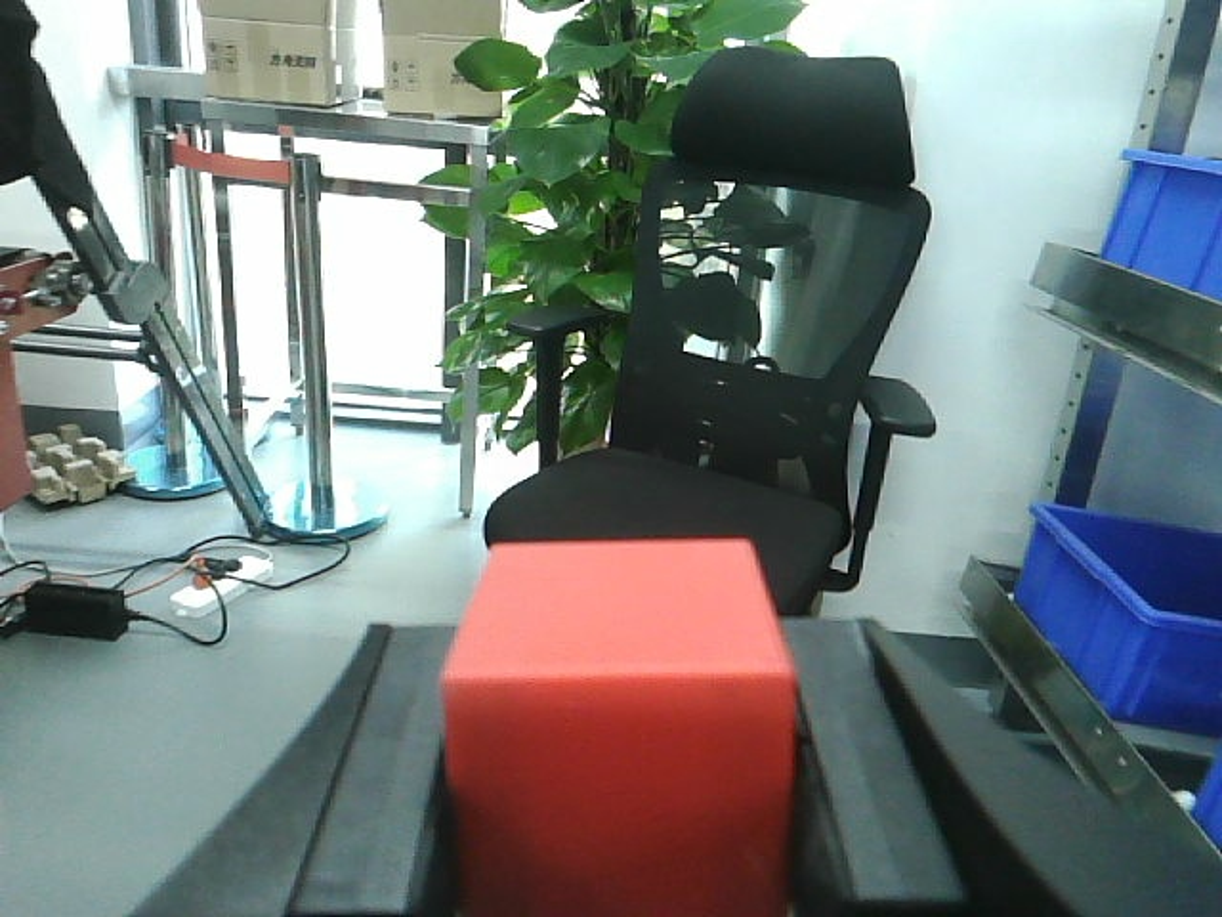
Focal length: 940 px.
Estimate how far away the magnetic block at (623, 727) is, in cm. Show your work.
Actual size ≈ 2.9 cm
Edges: (447, 727), (795, 727)
Apparent size = 795 - 447 = 348 px
Distance from the camera = focal length * actual size / apparent size = 940 * 2.9 / 348 = 7.8 cm
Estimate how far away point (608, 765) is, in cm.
8.0
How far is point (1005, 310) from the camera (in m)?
1.58
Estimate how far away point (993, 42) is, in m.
1.45
